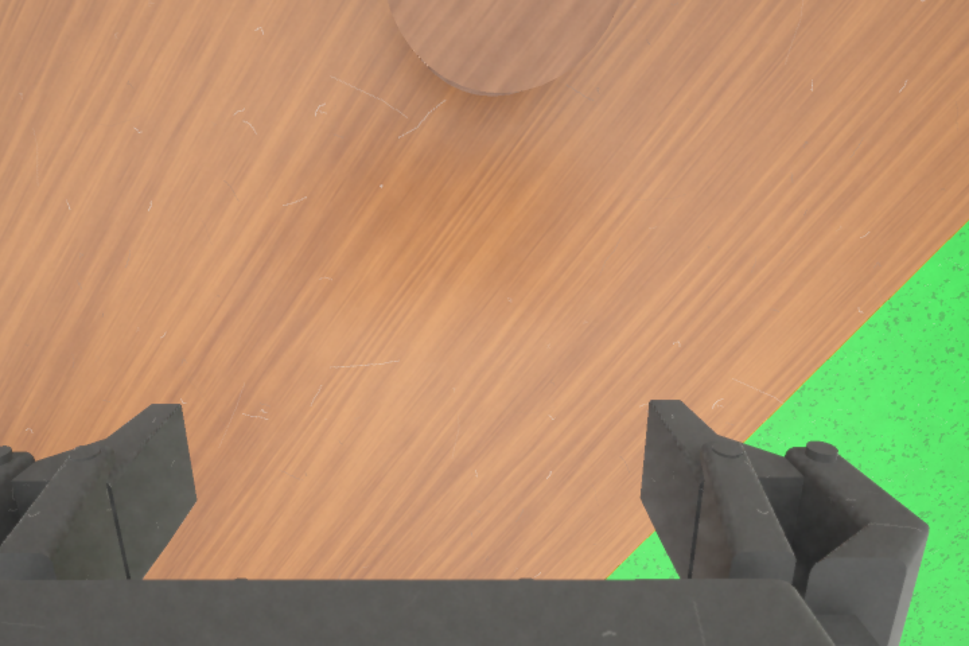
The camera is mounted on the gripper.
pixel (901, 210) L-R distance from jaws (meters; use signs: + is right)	+0.152
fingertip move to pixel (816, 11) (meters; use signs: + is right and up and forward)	[+0.114, +0.095, +0.093]
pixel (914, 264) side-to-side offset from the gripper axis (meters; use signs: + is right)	+0.160
